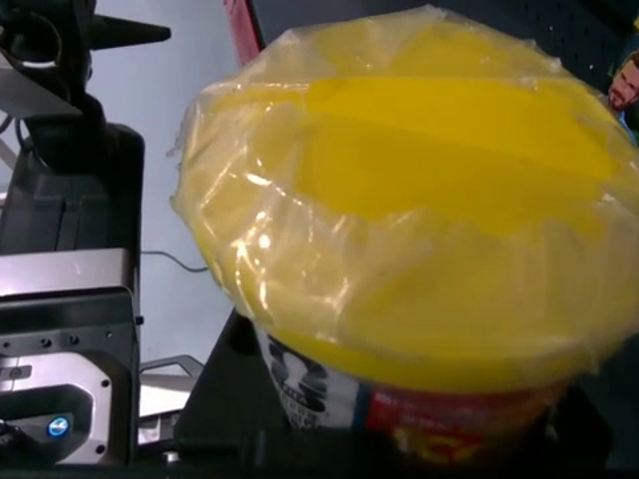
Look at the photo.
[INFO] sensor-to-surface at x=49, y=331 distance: 45.7 cm
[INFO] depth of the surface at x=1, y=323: 44.8 cm
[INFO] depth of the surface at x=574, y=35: 39.5 cm
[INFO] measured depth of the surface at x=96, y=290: 46.7 cm
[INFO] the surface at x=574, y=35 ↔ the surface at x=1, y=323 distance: 62.6 cm
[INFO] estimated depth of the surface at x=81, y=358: 43.2 cm
